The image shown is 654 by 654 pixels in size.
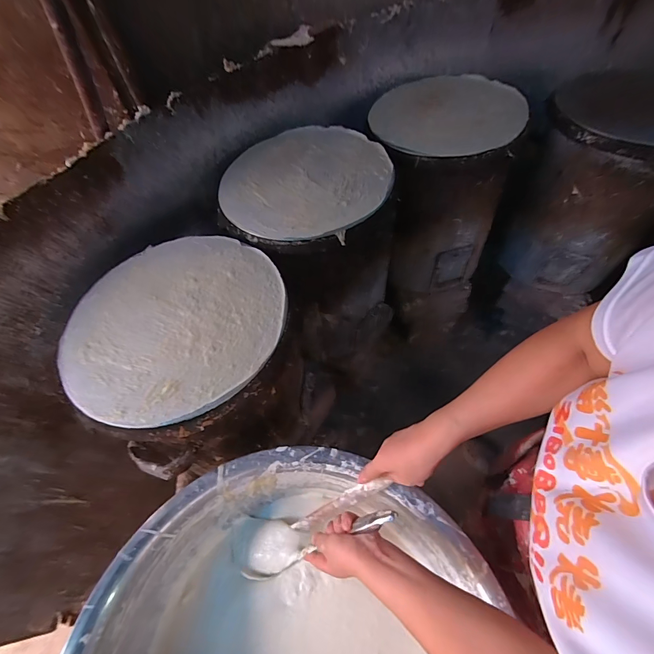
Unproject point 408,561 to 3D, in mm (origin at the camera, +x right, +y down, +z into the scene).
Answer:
(96, 275, 405)

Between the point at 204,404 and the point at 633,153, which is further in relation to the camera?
the point at 633,153

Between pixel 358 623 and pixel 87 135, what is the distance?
1.246 meters

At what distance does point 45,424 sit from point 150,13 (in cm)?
144.4

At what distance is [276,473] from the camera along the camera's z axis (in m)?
0.556

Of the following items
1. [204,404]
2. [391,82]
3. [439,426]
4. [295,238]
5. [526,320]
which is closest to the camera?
[439,426]

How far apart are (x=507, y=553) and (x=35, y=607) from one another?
2.824 ft

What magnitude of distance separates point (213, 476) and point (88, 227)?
59.8 cm

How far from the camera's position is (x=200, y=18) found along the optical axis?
3.962 feet

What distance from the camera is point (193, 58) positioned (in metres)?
1.360

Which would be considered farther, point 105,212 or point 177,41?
point 177,41

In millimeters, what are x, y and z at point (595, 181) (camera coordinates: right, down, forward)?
(650, -352, 832)

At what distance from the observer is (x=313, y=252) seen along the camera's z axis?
26.68 inches

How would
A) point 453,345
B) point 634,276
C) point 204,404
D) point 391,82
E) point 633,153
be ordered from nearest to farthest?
point 634,276, point 204,404, point 633,153, point 391,82, point 453,345

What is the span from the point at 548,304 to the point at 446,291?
1.102 ft

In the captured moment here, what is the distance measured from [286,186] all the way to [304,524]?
0.654 m

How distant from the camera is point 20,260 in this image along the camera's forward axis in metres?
0.650

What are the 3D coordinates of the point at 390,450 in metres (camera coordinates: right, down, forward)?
(0.082, 0.160, 0.444)

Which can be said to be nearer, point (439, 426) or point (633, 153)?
point (439, 426)

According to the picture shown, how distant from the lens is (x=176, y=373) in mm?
515

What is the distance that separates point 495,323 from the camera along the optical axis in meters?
1.394

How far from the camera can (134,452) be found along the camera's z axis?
1.832ft

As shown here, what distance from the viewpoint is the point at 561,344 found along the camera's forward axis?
33.8cm
